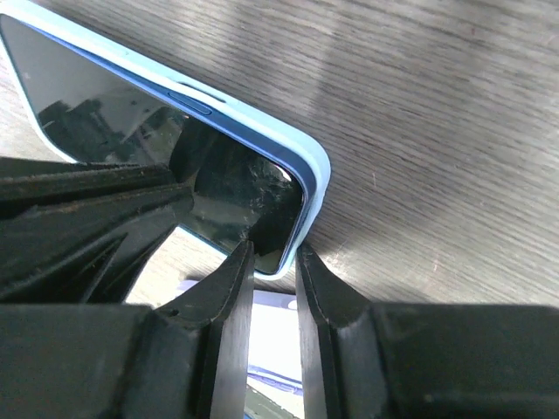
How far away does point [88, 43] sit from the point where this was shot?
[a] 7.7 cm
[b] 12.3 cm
[b] 12.3 cm
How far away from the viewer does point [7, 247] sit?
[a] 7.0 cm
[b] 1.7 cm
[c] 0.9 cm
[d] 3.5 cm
[a] 7.0 cm
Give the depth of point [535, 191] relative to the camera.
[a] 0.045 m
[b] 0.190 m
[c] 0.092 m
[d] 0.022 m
[c] 0.092 m
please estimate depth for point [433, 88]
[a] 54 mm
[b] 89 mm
[b] 89 mm
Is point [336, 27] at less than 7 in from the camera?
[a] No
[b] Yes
[b] Yes
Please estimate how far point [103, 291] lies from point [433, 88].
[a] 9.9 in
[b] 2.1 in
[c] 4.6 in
[c] 4.6 in
